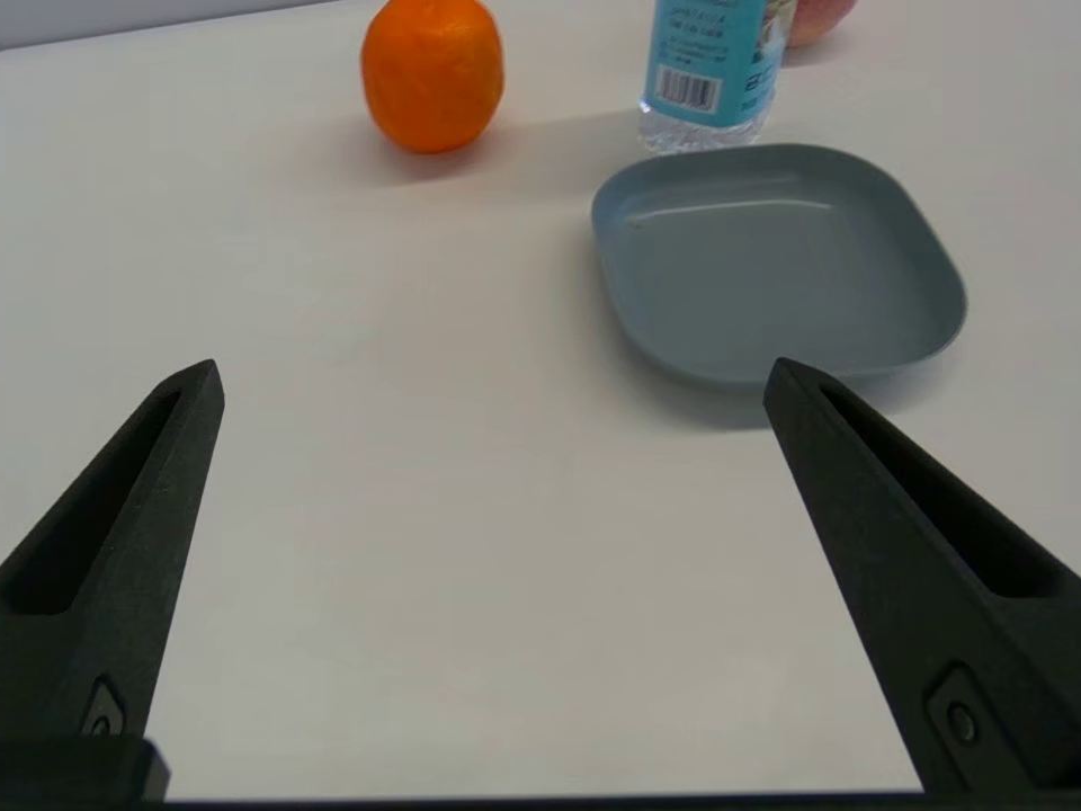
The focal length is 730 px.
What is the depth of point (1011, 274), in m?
0.31
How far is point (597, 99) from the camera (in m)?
0.41
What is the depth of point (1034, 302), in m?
0.30
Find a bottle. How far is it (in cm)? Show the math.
Location: (721, 37)
Edges: (646, 77), (776, 77)
Span in the image = 776 − 646 = 130 px
True span ≈ 5.9 cm
Depth = focal length × true span / span in the image = 730 × 5.9 / 130 = 33.1 cm
